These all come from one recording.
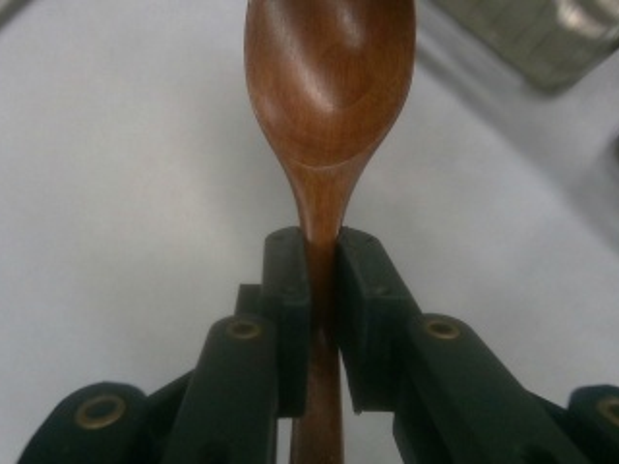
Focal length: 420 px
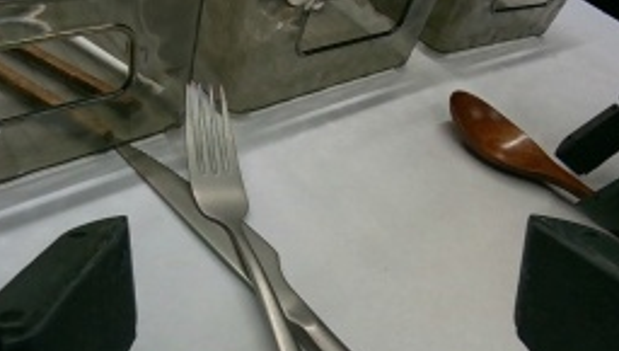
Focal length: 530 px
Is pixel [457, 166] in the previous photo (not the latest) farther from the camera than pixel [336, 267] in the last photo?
No.
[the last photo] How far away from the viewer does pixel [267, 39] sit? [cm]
25 centimeters.
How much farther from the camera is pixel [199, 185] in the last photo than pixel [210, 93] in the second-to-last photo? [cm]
6 centimeters.
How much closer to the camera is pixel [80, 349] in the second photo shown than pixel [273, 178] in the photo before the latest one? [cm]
9 centimeters.
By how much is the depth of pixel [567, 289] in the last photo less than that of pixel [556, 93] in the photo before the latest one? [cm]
9 centimeters.
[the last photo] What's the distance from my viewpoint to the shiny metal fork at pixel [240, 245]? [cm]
21 centimeters.
